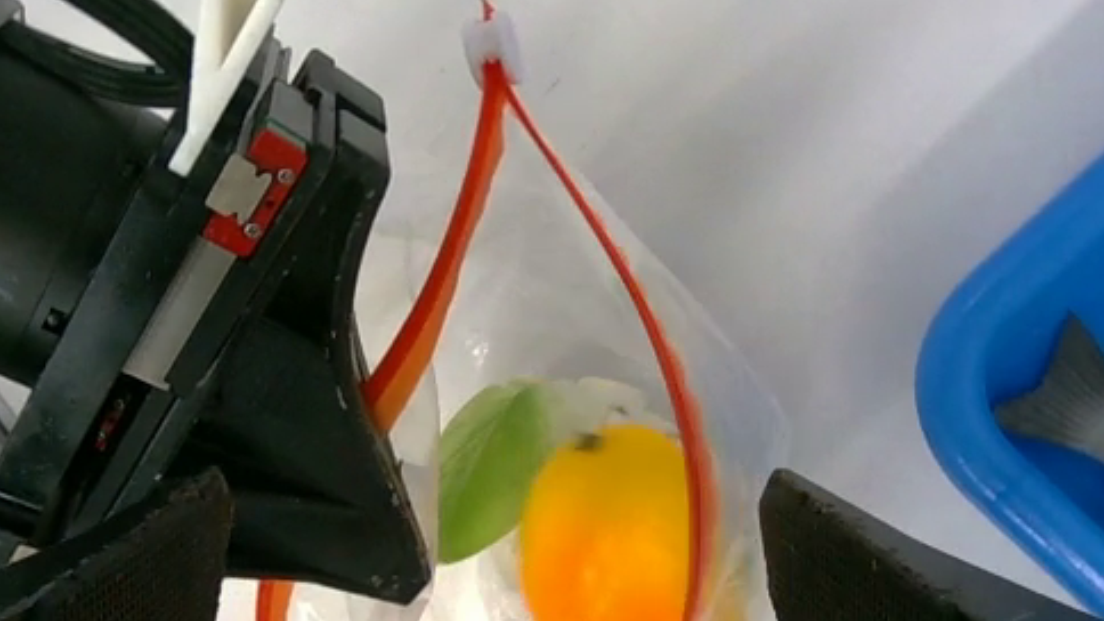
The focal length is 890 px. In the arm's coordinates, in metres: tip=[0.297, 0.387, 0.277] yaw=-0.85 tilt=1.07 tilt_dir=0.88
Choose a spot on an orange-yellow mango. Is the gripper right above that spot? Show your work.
Orange-yellow mango: at (610, 555)
Spot straight below the gripper: (580, 535)
Error right in the image ≈ 0.008 m
Error up in the image ≈ -0.006 m
Image right, in the arm's axes = (cos(yaw), sin(yaw)) = (cos(-0.85), sin(-0.85)) = (0.660, -0.751)
Image up, in the arm's axes = (-sin(yaw), cos(yaw)) = (0.751, 0.660)
Move = error right * image right + error up * image up = 0.008 * (0.660, -0.751) + (-0.006) * (0.751, 0.660) = (0.001, -0.010) m
Target = tip + move = (0.297, 0.387) + (0.001, -0.010) = (0.298, 0.377) m
Length of the move = sqrt(0.001^2 + (-0.010)^2) = 0.010 m
Lined up (within 0.02 m)? 0.010 < 0.02, so yes
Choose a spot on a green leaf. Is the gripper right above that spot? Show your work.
Green leaf: at (489, 464)
Spot straight below the gripper: (580, 535)
Error right in the image ≈ -0.032 m
Error up in the image ≈ 0.023 m
Image right, in the arm's axes = (cos(yaw), sin(yaw)) = (cos(-0.85), sin(-0.85)) = (0.660, -0.751)
Image up, in the arm's axes = (-sin(yaw), cos(yaw)) = (0.751, 0.660)
Move = error right * image right + error up * image up = -0.032 * (0.660, -0.751) + 0.023 * (0.751, 0.660) = (-0.004, 0.039) m
Target = tip + move = (0.297, 0.387) + (-0.004, 0.039) = (0.293, 0.426) m
Length of the move = sqrt((-0.004)^2 + 0.039^2) = 0.039 m
Lined up (within 0.02 m)? 0.039 >= 0.02, so no
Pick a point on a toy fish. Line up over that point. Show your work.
Toy fish: at (1100, 418)
Spot straight below the gripper: (580, 535)
Error right in the image ≈ 0.184 m
Error up in the image ≈ 0.044 m
Image right, in the arm's axes = (cos(yaw), sin(yaw)) = (cos(-0.85), sin(-0.85)) = (0.660, -0.751)
Image up, in the arm's axes = (-sin(yaw), cos(yaw)) = (0.751, 0.660)
Move = error right * image right + error up * image up = 0.184 * (0.660, -0.751) + 0.044 * (0.751, 0.660) = (0.154, -0.109) m
Target = tip + move = (0.297, 0.387) + (0.154, -0.109) = (0.451, 0.278) m
Length of the move = sqrt(0.154^2 + (-0.109)^2) = 0.189 m
Lined up already (within 0.02 m)? 0.189 >= 0.02, so no
